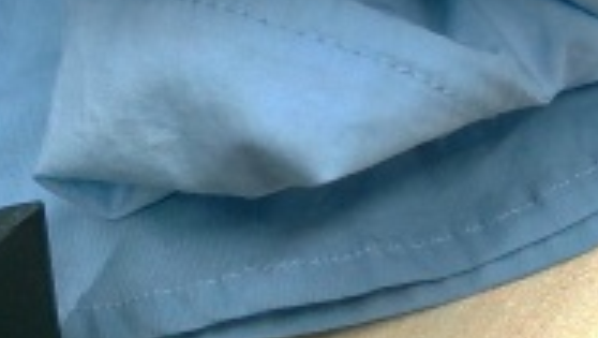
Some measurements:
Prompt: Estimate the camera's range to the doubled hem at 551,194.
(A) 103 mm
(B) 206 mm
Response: A

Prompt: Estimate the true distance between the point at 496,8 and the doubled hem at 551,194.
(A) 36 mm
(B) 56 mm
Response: A

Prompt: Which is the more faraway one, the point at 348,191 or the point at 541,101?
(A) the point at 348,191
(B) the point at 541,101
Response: A

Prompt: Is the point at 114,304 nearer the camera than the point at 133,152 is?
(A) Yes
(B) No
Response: B

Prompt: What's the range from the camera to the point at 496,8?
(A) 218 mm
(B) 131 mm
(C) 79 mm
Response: C

